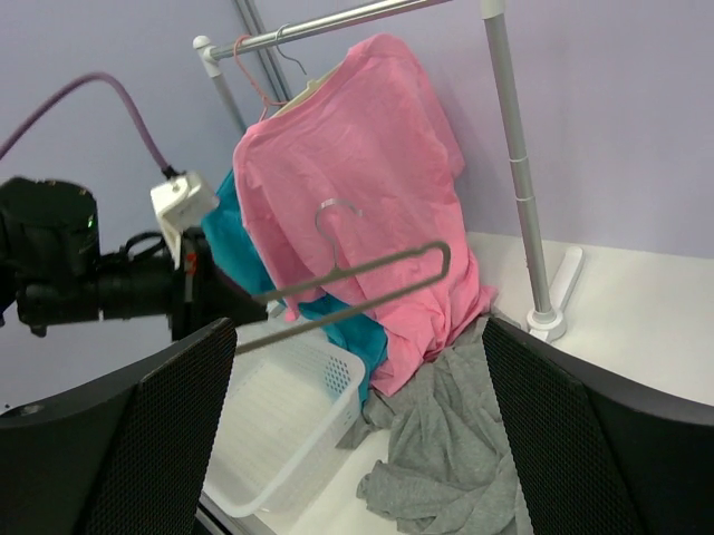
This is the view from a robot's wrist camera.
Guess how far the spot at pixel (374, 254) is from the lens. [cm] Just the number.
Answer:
76.7
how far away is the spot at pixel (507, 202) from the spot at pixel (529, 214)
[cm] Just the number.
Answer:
31.9
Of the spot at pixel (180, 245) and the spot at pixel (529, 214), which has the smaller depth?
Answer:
spot at pixel (180, 245)
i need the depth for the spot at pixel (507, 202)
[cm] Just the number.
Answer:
87.7
